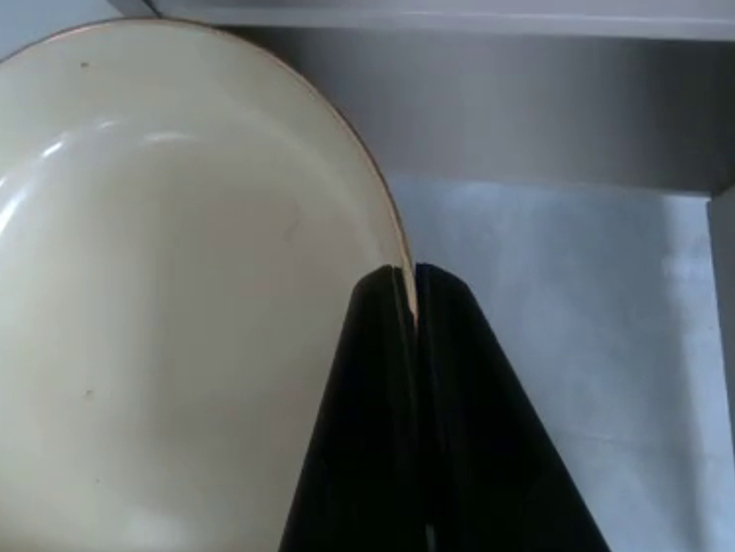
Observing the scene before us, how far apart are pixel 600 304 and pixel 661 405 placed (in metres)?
0.131

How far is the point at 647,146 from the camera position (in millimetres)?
620

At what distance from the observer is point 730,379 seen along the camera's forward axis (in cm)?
57.7

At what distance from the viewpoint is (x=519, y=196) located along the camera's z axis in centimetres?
72.6

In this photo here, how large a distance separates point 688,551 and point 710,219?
15.04 inches

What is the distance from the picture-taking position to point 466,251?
73.9cm

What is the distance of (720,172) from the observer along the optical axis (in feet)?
1.989

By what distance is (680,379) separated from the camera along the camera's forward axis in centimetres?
70.0

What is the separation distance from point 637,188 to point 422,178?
0.752ft

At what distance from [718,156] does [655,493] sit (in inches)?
14.73

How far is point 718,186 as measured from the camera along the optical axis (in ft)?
1.999

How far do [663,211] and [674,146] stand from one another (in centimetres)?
10.2

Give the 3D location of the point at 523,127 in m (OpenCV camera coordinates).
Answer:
(0.156, -0.149, 0.651)

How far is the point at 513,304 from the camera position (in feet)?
2.405

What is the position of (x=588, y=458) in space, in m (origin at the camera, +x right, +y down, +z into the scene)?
(0.253, 0.209, 0.727)

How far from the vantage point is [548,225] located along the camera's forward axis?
0.719 m

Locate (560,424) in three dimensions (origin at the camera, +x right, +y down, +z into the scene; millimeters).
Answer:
(221, 171, 729)

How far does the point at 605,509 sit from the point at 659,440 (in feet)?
0.330
